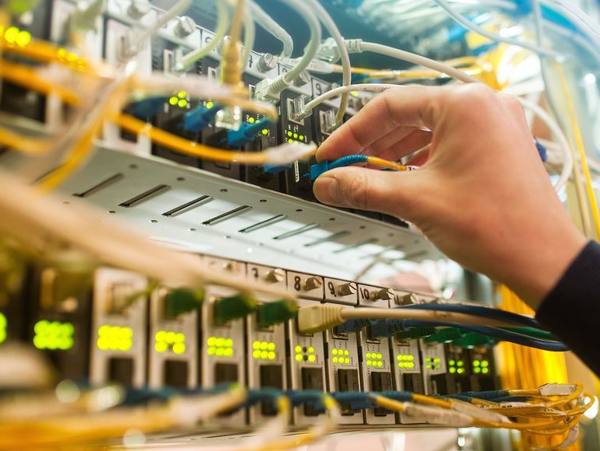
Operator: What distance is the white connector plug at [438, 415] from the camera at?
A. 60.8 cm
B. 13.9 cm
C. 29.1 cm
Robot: A
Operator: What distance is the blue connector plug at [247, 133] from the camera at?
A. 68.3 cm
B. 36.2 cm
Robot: A
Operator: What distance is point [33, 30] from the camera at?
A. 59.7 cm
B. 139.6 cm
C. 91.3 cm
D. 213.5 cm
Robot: A
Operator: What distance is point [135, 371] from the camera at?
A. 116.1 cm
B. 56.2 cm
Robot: B
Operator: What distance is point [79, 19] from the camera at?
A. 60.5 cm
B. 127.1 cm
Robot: A
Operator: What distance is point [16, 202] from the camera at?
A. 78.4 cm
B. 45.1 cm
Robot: B
